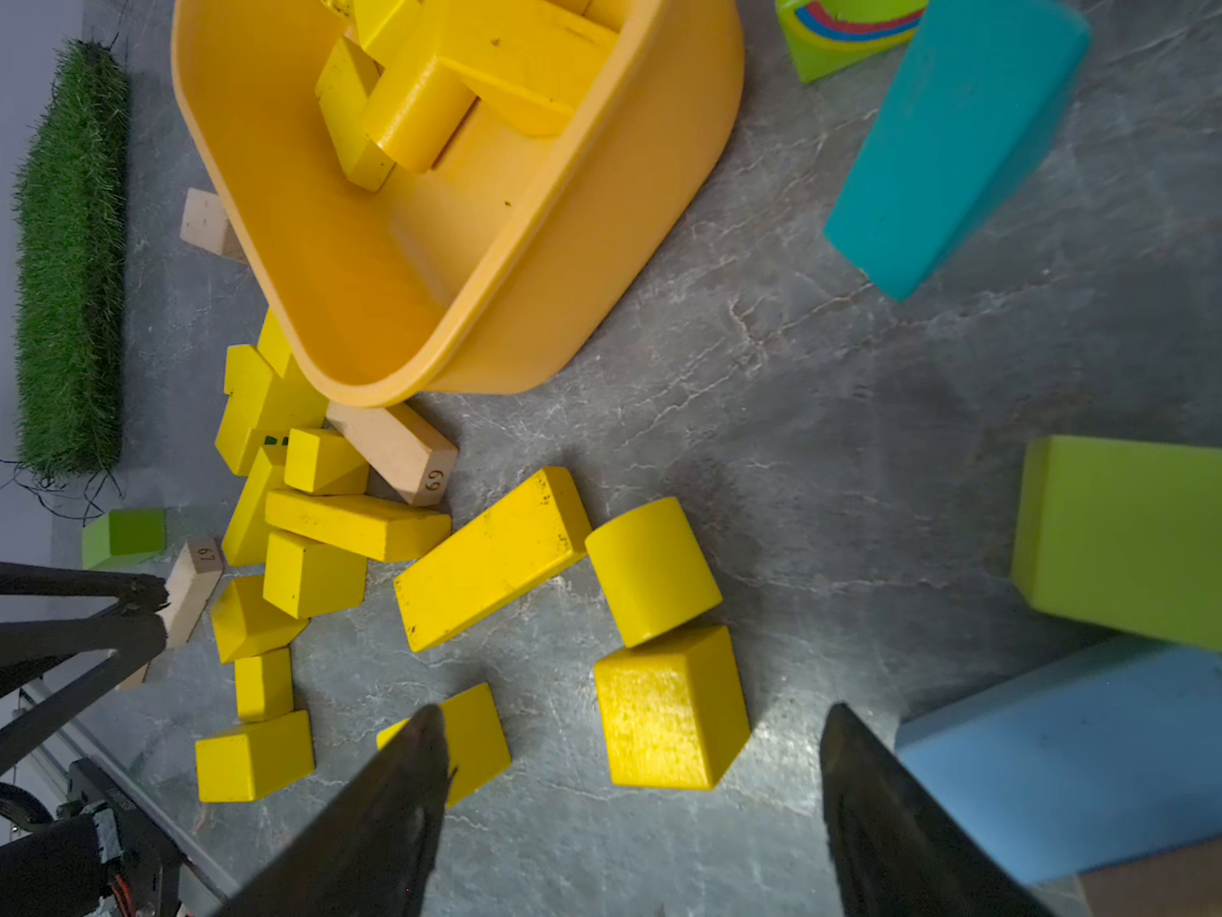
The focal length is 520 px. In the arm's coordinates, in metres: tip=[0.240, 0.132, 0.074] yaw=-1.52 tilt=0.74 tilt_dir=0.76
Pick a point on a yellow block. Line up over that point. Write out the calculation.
Yellow block: pixel (672, 708)
Where the gripper would land: (713, 671)
Offset right in the picture: about -0.008 m
Offset up in the picture: about -0.008 m
Picture right, in the arm's axes = (cos(yaw), sin(yaw)) = (cos(-1.52), sin(-1.52)) = (0.051, -0.999)
Picture up, in the arm's axes = (-sin(yaw), cos(yaw)) = (0.999, 0.051)
Move = offset right * picture right + offset up * picture up = -0.008 * (0.051, -0.999) + (-0.008) * (0.999, 0.051) = (-0.008, 0.008) m
Goal = tip + move = (0.240, 0.132) + (-0.008, 0.008) = (0.232, 0.140) m
Distance to move = sqrt((-0.008)^2 + 0.008^2) = 0.011 m
Lined up before the move (within 0.02 m)? 0.011 < 0.02, so yes
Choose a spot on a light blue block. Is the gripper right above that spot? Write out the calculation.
Light blue block: pixel (1120, 756)
Where the gripper would land: (713, 671)
Offset right in the picture: about 0.078 m
Offset up in the picture: about -0.003 m
Picture right, in the arm's axes = (cos(yaw), sin(yaw)) = (cos(-1.52), sin(-1.52)) = (0.051, -0.999)
Picture up, in the arm's axes = (-sin(yaw), cos(yaw)) = (0.999, 0.051)
Move = offset right * picture right + offset up * picture up = 0.078 * (0.051, -0.999) + (-0.003) * (0.999, 0.051) = (0.001, -0.078) m
Goal = tip + move = (0.240, 0.132) + (0.001, -0.078) = (0.241, 0.054) m
Distance to move = sqrt(0.001^2 + (-0.078)^2) = 0.078 m
Lined up (within 0.02 m)? 0.078 >= 0.02, so no
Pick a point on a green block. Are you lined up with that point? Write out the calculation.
Green block: pixel (1151, 526)
Where the gripper would land: (713, 671)
Offset right in the picture: about 0.080 m
Offset up in the picture: about 0.038 m
Picture right, in the arm's axes = (cos(yaw), sin(yaw)) = (cos(-1.52), sin(-1.52)) = (0.051, -0.999)
Picture up, in the arm's axes = (-sin(yaw), cos(yaw)) = (0.999, 0.051)
Move = offset right * picture right + offset up * picture up = 0.080 * (0.051, -0.999) + 0.038 * (0.999, 0.051) = (0.042, -0.078) m
Goal = tip + move = (0.240, 0.132) + (0.042, -0.078) = (0.282, 0.054) m
Distance to move = sqrt(0.042^2 + (-0.078)^2) = 0.089 m
Lined up (within 0.02 m)? 0.089 >= 0.02, so no
